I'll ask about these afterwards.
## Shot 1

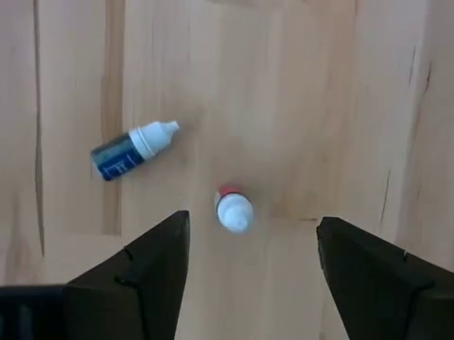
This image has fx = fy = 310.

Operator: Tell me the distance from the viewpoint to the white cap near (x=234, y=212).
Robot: 15.0 cm or so.
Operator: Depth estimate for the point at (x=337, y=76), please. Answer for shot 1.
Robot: Around 18.4 cm.
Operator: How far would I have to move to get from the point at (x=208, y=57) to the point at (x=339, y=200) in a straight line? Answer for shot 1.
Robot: Looks like 11.9 cm.
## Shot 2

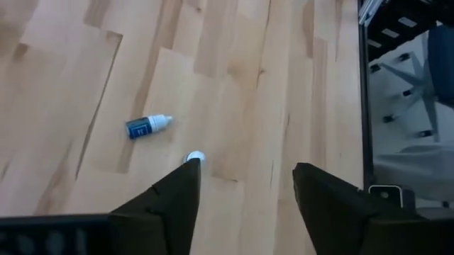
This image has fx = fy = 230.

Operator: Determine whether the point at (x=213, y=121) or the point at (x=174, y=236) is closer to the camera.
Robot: It's the point at (x=174, y=236).
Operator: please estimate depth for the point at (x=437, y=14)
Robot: I'd estimate 49.9 cm.
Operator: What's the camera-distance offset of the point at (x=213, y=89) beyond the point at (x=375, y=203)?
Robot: It's 22.4 cm deeper.
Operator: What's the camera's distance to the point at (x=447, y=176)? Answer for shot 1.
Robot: 20.1 cm or so.
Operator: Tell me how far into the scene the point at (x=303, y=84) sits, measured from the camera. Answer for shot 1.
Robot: Looks like 18.2 cm.
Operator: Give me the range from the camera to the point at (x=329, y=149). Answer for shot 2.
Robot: I'd estimate 33.0 cm.
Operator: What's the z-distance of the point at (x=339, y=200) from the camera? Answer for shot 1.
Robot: It's roughly 19.5 cm from the lens.
